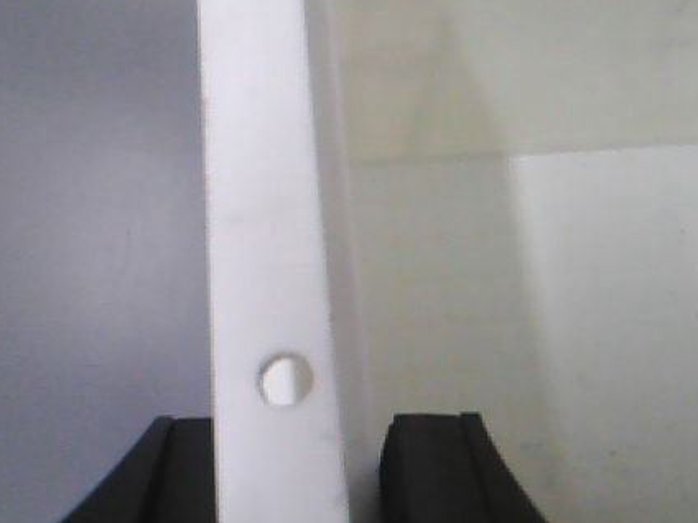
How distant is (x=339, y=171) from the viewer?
0.391ft

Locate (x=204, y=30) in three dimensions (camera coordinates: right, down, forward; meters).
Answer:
(-0.021, -0.034, 0.118)

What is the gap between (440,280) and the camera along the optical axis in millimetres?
341

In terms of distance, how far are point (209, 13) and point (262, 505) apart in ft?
0.230

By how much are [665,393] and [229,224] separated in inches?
10.63

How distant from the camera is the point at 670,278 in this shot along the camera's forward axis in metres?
0.343

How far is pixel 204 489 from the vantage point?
97 millimetres

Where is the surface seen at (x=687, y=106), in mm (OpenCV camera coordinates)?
(134, -62, 330)

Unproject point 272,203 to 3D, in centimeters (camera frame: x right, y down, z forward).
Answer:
(-1.0, -0.8, 10.7)

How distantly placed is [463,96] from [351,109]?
43 mm

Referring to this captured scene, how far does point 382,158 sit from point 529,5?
109mm

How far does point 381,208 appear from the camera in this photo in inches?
14.04

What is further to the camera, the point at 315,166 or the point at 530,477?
the point at 530,477

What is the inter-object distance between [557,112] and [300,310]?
0.821 ft

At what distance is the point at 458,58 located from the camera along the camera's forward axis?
0.286 m

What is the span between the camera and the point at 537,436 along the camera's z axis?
32.0 cm

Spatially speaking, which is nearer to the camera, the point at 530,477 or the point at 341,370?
the point at 341,370

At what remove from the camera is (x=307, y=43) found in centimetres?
11.7

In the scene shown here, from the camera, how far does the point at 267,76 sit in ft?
0.376

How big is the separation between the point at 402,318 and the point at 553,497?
0.090 meters

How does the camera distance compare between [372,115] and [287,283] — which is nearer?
[287,283]
